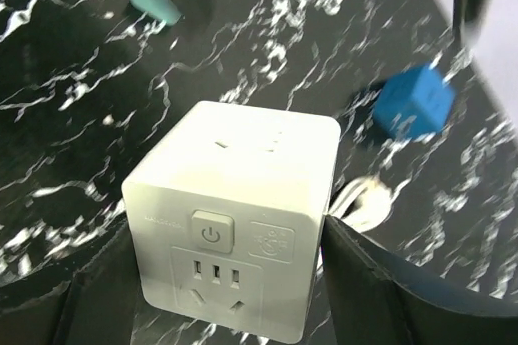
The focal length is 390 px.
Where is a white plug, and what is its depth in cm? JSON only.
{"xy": [227, 200], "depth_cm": 10.6}
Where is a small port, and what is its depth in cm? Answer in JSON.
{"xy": [196, 263], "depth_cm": 12.2}
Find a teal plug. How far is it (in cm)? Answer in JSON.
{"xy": [149, 0], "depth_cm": 32.8}
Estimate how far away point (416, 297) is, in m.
0.074
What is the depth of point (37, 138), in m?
0.289
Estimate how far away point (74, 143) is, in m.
0.302
